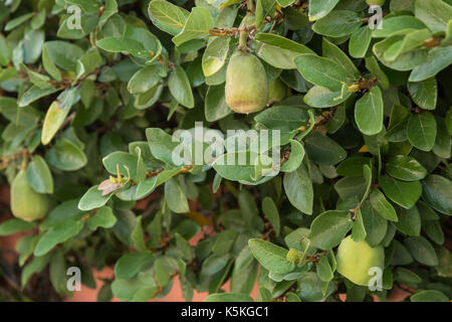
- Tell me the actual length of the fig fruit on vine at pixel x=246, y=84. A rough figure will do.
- around 6 cm
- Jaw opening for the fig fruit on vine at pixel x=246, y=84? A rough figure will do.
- around 4 cm
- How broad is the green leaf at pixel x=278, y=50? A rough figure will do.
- around 3 cm
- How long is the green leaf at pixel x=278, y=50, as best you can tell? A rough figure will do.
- around 6 cm
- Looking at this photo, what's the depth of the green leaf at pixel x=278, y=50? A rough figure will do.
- around 81 cm
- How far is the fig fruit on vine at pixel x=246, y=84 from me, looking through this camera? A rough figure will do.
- around 78 cm
